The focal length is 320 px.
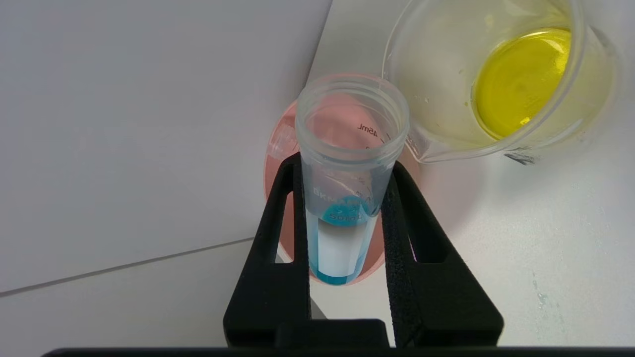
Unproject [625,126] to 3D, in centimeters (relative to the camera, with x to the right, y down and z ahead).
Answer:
(17.5, -2.8, 17.9)

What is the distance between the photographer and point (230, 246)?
0.439 metres

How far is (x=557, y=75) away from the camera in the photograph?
19.2 cm

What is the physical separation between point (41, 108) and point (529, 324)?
14.92 inches

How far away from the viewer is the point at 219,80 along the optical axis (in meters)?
0.302

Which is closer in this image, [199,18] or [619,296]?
[619,296]

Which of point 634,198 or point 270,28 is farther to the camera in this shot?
point 270,28

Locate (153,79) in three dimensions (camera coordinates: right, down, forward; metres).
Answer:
(-0.135, -0.081, 0.266)

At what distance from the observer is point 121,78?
251mm

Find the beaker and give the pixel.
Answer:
(501, 85)

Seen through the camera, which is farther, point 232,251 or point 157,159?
point 232,251

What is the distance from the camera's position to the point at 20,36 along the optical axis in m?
0.205

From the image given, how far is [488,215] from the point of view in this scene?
0.774ft

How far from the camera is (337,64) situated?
0.334 metres

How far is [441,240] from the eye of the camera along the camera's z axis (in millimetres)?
83

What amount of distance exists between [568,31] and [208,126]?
0.960ft

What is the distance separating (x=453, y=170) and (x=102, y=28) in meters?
0.284

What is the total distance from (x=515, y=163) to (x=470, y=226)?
5.8cm
